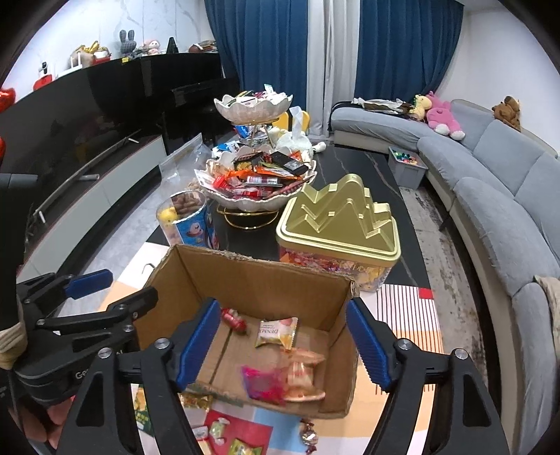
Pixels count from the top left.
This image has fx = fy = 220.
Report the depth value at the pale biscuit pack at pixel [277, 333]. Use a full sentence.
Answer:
The distance between the camera and the pale biscuit pack at pixel [277, 333] comes out to 280mm.
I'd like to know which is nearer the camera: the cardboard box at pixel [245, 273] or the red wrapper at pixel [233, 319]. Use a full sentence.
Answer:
The cardboard box at pixel [245, 273] and the red wrapper at pixel [233, 319] differ in depth, and the closer of them is the cardboard box.
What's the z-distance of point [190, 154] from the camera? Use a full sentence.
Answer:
In camera coordinates, point [190, 154] has a depth of 509mm.
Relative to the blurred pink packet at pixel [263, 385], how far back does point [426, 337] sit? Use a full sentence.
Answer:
Relative to the blurred pink packet at pixel [263, 385], point [426, 337] is further back by 51mm.
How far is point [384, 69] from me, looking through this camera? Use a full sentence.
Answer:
In this image, the depth of point [384, 69] is roughly 1557mm.
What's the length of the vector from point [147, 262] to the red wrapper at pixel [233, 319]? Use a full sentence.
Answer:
From point [147, 262] to the red wrapper at pixel [233, 319] it is 272mm.
